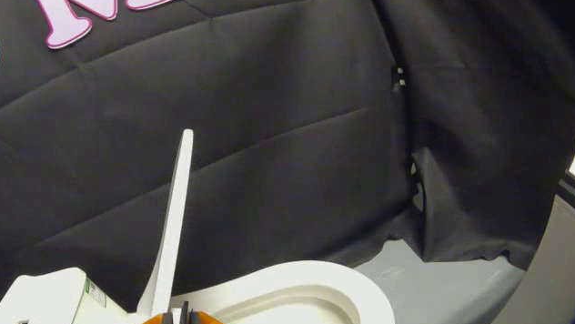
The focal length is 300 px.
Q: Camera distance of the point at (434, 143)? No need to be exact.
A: 95 cm
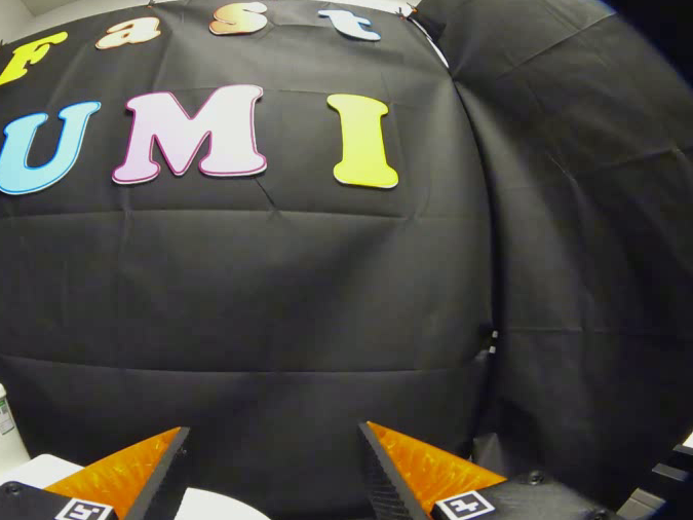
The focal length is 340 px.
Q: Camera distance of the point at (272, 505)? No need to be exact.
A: 57 cm
